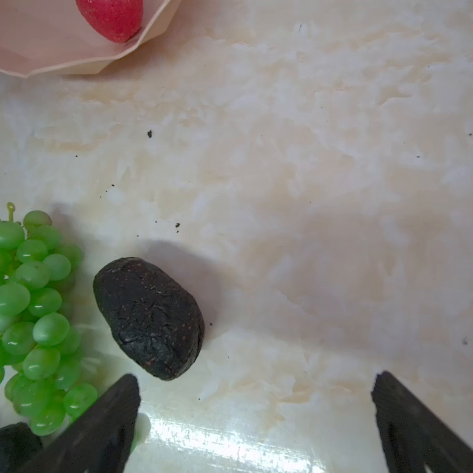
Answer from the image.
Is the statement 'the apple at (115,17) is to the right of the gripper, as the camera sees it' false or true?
false
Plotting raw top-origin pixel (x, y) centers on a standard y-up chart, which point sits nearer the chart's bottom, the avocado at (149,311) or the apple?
the apple
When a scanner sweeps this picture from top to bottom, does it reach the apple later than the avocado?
no
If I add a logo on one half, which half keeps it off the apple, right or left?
right
